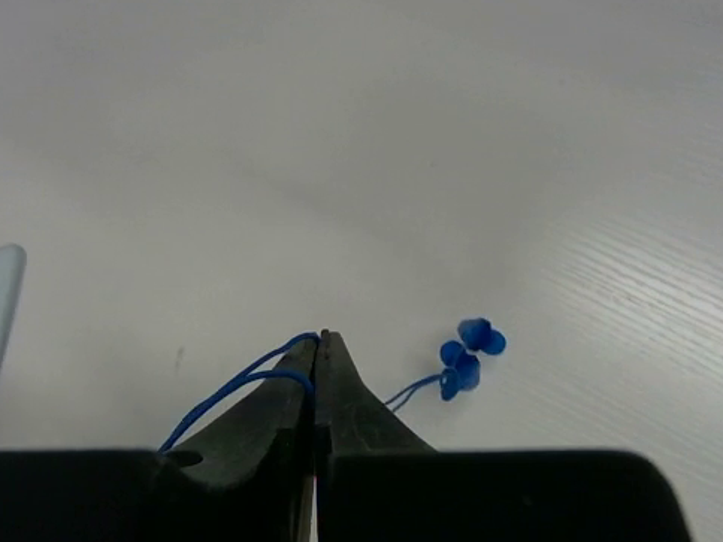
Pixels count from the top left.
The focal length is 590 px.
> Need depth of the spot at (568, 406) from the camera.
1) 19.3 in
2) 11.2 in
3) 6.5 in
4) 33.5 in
2
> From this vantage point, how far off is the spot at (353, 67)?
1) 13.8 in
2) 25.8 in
1
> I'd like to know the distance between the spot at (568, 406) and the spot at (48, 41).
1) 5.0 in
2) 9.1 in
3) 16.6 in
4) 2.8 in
3
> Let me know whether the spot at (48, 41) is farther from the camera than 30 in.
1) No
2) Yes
1
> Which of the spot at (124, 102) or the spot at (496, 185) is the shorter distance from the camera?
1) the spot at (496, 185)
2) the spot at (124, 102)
1
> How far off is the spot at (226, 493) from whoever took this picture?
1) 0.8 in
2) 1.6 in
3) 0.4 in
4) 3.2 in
2
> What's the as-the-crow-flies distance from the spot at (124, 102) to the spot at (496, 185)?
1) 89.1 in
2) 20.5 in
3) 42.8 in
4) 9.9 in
4
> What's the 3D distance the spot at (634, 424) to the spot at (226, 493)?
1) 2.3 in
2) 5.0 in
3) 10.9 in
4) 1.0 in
3
